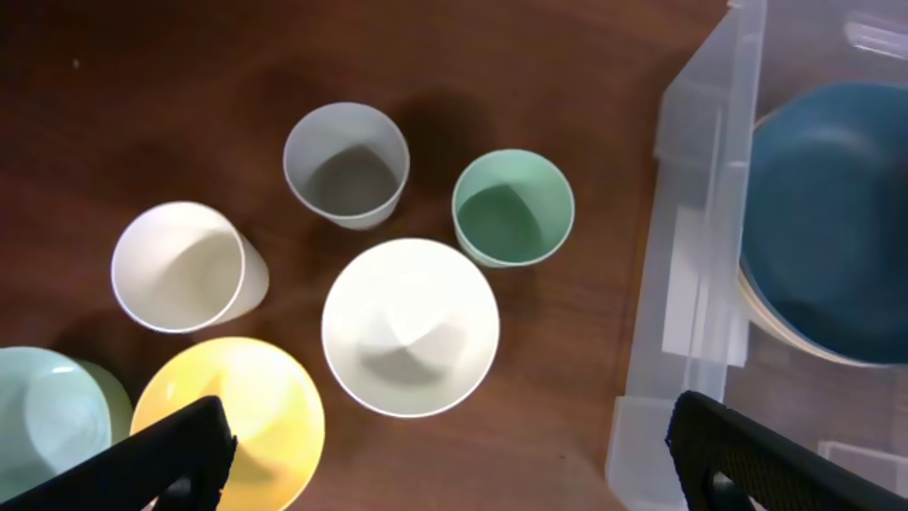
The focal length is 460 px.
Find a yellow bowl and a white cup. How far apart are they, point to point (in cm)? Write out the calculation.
Yellow bowl: at (237, 369), depth ≈ 33.6 cm
White cup: at (187, 267), depth ≈ 33.8 cm
Difference in the image plane ≈ 8.4 cm
Depth difference = 33.8 − 33.6 = 0.2 cm
Straight-line distance = √(difference in the image plane² + depth difference²) = √(8.4² + 0.2²) = 8.4 cm
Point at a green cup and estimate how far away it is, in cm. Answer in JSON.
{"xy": [512, 200], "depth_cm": 36.7}
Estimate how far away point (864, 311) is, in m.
0.353
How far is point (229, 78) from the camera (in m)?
0.381
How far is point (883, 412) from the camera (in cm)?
37.8
